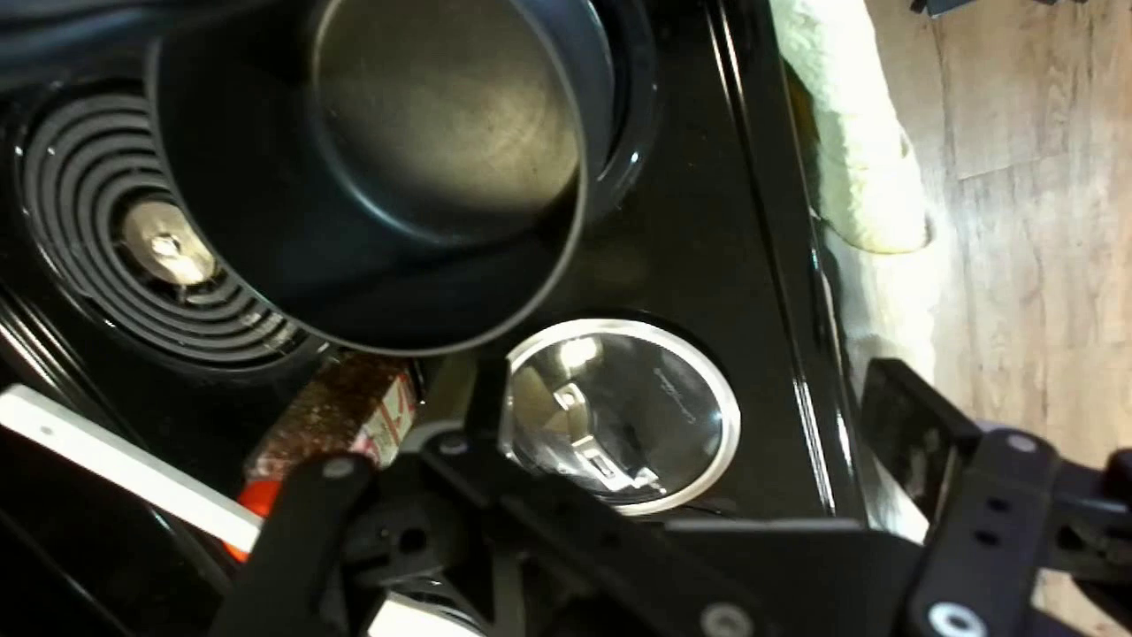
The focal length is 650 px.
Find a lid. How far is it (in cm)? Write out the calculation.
Position in the image: (631, 412)
Edges: (509, 357), (731, 463)
Span in the image = √((731 − 509)² + (463 − 357)²) = 246 px
Actual span ≈ 17.4 cm
Depth = focal length × actual span / span in the image = 650 × 17.4 / 246 = 46.0 cm
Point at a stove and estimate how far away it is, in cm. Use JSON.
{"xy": [691, 248], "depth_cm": 38.4}
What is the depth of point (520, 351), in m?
0.435
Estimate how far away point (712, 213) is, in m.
0.371
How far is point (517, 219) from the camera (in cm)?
37.1
